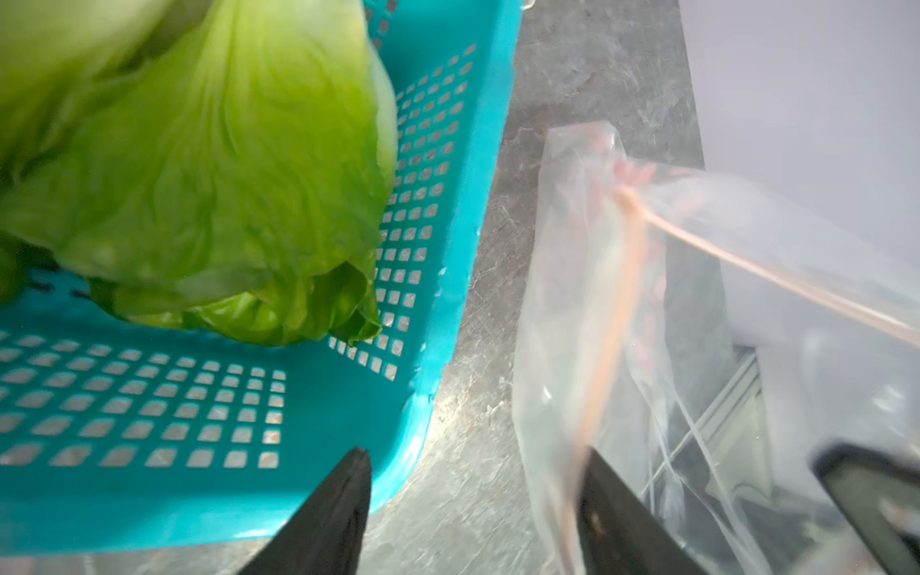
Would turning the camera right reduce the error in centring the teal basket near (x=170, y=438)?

no

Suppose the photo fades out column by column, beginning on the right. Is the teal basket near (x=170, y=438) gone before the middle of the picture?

no

